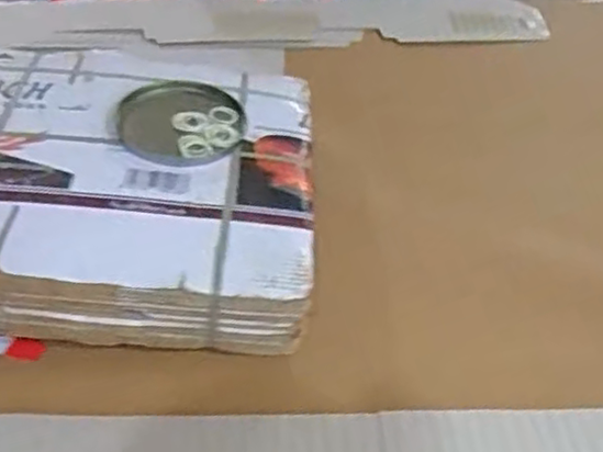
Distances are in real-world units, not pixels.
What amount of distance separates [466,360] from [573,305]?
0.15 metres

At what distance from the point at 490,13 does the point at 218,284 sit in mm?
858

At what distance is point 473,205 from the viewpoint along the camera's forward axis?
1.04 meters

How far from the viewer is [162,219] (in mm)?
837

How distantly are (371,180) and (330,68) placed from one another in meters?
0.30

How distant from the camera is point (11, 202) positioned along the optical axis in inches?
32.71

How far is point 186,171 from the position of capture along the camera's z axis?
35.56 inches

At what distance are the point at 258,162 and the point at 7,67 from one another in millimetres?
410

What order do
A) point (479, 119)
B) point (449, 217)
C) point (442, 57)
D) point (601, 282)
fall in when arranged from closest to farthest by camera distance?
point (601, 282) < point (449, 217) < point (479, 119) < point (442, 57)

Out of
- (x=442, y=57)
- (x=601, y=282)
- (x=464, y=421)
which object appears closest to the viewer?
(x=464, y=421)

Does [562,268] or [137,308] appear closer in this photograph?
[137,308]

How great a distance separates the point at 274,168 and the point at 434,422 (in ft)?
1.17

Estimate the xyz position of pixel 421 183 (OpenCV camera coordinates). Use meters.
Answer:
(0.170, -0.062, 1.084)

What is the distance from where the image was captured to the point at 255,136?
3.180ft

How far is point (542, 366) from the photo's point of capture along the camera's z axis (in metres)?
0.90

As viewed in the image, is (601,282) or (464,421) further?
(601,282)

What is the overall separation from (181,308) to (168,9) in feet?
2.66

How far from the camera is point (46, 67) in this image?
3.419 ft

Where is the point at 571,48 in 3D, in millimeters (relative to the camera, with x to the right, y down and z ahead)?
(447, -297, 1255)

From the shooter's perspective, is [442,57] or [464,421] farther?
[442,57]

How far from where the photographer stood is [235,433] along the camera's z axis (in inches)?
29.81

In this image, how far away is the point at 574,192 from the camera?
101.4cm

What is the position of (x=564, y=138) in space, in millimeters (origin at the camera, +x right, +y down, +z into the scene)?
(374, -127, 1088)
